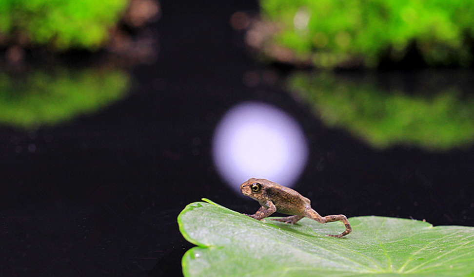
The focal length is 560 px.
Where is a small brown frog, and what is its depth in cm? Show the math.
Pixel: (285, 203)
Opposite edges: (240, 186), (351, 230)
Apparent size = √((351 − 240)² + (230 − 186)²) = 119 px
True size ≈ 2.3 cm
Depth = focal length × true size ÷ apparent size = 560 × 2.3 ÷ 119 = 10.8 cm
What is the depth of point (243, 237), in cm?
9.1
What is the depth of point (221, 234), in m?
0.091
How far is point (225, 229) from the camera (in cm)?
9.2
